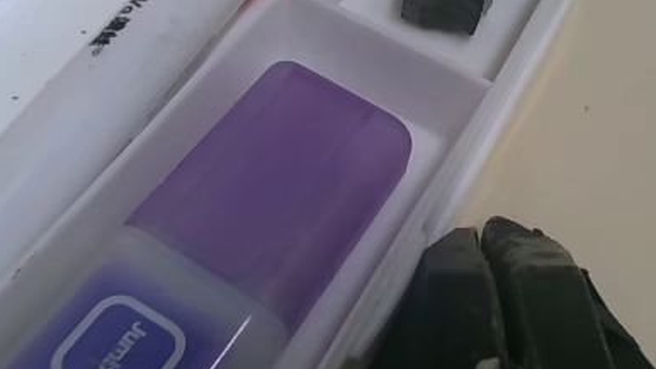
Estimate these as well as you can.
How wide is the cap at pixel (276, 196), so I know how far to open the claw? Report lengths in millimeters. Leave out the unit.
25
